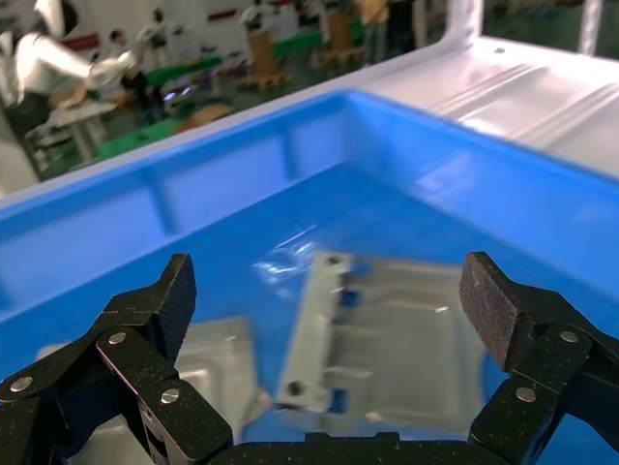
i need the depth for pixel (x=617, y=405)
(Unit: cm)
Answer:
9.6
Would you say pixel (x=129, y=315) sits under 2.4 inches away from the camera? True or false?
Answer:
False.
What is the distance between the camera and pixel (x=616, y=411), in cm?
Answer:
9.7
